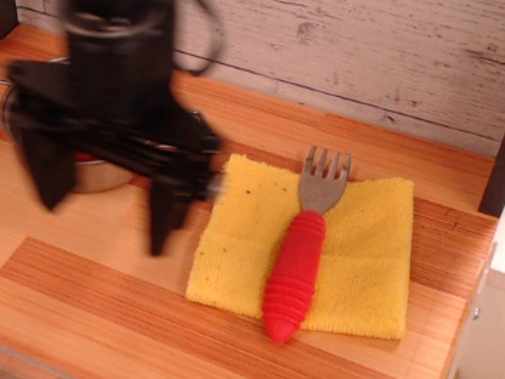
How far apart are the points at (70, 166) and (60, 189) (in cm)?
1.2
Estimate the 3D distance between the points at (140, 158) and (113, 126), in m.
0.02
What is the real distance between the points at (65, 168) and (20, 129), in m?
0.04
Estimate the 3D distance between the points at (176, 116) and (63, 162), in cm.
7.2
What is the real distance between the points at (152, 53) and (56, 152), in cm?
7.6
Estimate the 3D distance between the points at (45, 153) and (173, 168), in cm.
6.5
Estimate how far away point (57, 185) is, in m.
0.41
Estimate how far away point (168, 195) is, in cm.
35.6
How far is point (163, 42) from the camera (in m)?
0.35
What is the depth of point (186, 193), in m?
0.36
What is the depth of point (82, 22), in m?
0.32
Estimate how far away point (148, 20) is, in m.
0.32
